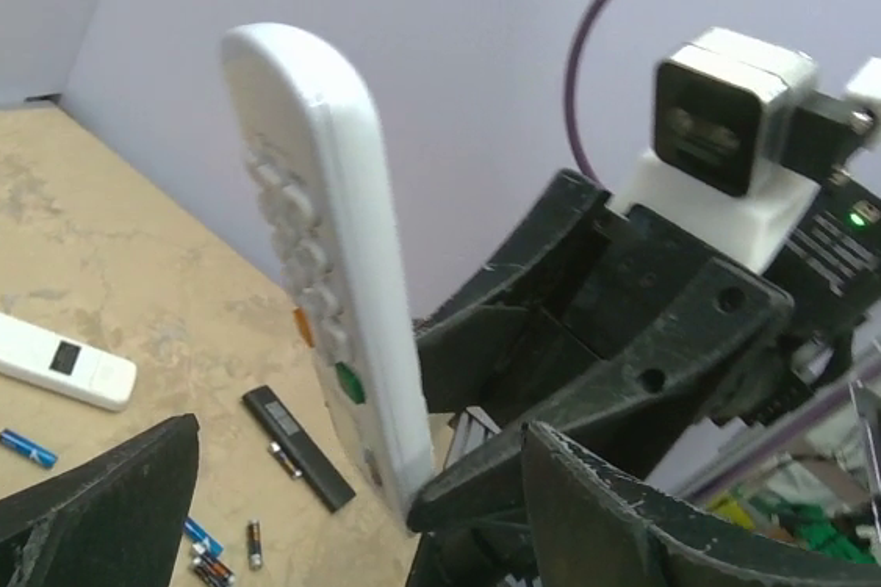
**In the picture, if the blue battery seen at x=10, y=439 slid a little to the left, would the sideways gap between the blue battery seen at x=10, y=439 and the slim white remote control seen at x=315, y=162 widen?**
Yes

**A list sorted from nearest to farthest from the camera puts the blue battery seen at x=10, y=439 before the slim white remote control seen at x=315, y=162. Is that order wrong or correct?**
Wrong

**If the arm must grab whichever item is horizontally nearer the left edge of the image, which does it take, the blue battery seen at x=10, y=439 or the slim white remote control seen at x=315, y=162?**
The blue battery

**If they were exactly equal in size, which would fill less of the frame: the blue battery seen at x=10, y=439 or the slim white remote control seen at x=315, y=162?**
The blue battery

